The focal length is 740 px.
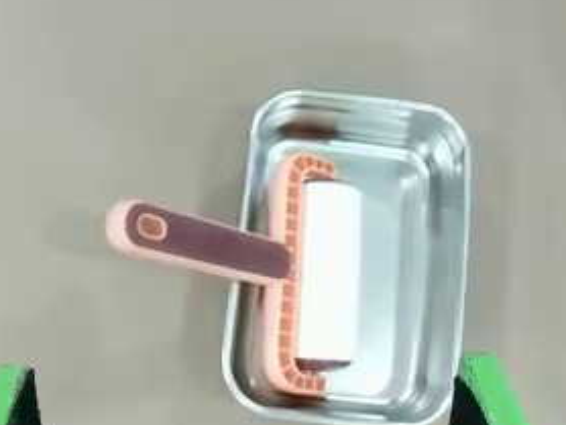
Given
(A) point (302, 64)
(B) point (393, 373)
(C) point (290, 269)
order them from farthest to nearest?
(A) point (302, 64), (B) point (393, 373), (C) point (290, 269)

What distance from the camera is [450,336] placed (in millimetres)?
400

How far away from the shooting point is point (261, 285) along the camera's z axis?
40.9cm

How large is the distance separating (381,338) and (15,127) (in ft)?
0.89

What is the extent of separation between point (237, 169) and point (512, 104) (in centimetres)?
19.5

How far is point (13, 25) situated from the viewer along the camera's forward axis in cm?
47.7

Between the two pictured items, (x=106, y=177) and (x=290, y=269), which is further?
(x=106, y=177)

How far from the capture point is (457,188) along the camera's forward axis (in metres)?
0.43

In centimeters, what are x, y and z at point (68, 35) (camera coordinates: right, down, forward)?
(-14.6, -12.0, 47.8)

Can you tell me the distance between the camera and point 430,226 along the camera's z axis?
1.492 feet

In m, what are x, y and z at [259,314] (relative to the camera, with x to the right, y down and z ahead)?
(-0.012, 0.056, 0.402)

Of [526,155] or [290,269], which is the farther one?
[526,155]

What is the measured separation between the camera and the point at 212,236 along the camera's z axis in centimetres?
35.5

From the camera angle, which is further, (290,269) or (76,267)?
(76,267)

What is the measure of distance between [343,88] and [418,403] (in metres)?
0.21

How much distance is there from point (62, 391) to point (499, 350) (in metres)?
0.27

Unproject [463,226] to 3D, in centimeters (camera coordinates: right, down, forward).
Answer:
(10.1, 0.9, 40.8)

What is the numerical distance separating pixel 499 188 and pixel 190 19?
0.24 meters

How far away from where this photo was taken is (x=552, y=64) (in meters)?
0.50

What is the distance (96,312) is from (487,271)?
246 mm

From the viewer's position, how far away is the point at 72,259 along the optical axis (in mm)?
444

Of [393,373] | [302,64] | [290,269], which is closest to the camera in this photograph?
[290,269]

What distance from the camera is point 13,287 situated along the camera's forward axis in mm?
436
